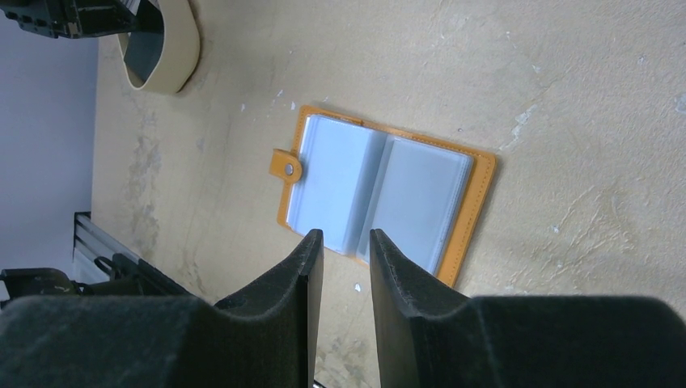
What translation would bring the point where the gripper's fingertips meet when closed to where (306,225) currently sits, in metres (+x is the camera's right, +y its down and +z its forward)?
(-0.033, 0.005, 0.131)

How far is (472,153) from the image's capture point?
211 mm

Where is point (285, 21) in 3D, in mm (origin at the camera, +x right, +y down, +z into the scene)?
(-56, -158, 309)

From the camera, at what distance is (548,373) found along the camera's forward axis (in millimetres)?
30

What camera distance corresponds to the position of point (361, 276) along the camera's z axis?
10.63 inches

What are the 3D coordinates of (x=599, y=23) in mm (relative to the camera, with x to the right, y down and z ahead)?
(127, -90, 176)

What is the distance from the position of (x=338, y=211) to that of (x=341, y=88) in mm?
97

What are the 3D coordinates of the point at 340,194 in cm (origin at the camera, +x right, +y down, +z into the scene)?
(-0.7, -0.4, 25.9)

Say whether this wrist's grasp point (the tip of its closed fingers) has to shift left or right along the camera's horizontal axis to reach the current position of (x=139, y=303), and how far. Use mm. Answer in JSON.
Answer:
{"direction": "left", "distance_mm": 19}

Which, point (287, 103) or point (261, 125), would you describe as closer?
point (287, 103)

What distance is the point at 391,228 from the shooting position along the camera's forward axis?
240mm

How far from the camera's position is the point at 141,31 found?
0.37 m

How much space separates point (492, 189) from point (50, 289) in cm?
45.9

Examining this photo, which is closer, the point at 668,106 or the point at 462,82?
the point at 668,106

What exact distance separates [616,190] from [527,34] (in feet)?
0.32

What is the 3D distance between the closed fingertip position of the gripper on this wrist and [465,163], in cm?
9.9

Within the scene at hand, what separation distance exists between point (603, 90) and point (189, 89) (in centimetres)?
39.9

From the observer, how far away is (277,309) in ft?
0.21

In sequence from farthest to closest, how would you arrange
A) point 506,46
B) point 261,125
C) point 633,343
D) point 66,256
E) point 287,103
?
point 66,256 → point 261,125 → point 287,103 → point 506,46 → point 633,343

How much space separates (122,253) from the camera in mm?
533

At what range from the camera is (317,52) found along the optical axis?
289 mm

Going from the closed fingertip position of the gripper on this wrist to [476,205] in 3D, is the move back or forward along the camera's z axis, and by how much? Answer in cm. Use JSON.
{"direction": "forward", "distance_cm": 6.0}

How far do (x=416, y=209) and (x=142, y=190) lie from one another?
1.400 feet

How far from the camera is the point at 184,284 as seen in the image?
1.420 feet

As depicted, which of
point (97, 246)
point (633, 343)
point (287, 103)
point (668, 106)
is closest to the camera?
point (633, 343)

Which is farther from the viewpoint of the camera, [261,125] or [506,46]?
[261,125]

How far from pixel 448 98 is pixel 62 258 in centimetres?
75.2
